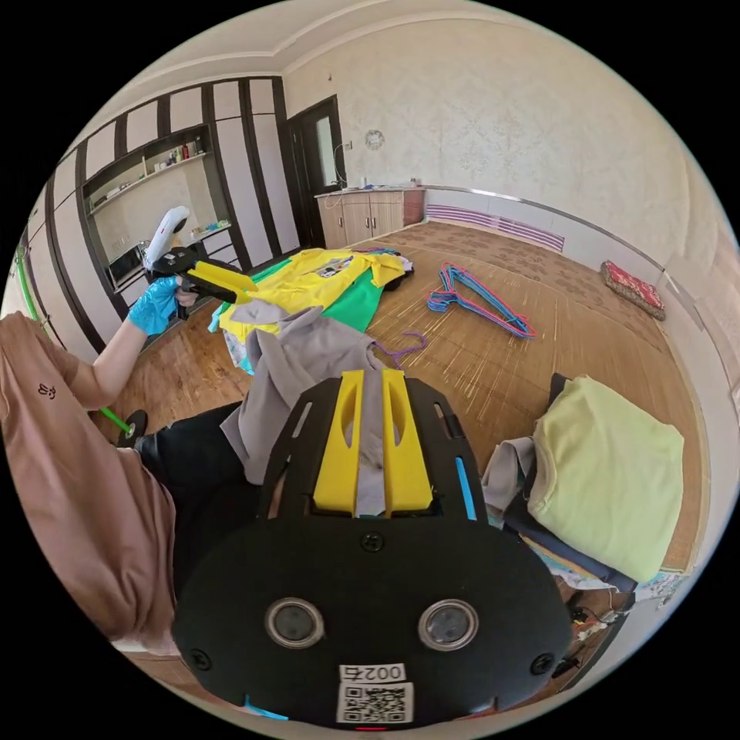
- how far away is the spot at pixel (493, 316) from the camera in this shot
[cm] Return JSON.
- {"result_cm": 58.8}
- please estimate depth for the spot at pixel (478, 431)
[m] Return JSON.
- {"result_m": 0.393}
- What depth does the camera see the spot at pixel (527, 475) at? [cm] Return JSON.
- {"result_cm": 26.0}
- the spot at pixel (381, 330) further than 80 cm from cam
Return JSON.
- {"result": false}
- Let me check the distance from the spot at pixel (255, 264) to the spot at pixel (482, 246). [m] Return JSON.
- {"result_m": 3.129}
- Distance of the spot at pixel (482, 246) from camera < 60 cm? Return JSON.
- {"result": false}
